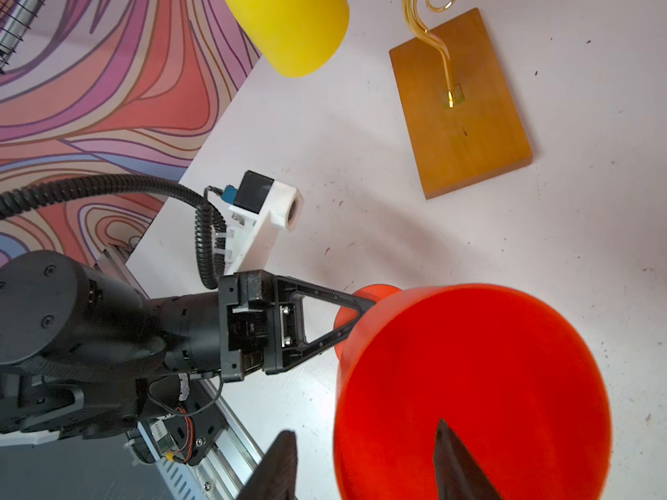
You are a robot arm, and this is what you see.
(1) What distance separates the point at [389, 65] from the camera? Round it. Reply in plain English.
Solution: 47cm from the camera.
(2) Depth of the point at [8, 168] from the viewer? Round it. Reply in plain English.
Solution: Around 50cm.
(3) delta depth the point at [581, 293] vs the point at [597, 473]? Round it. Reply in plain English.
Solution: 21cm.
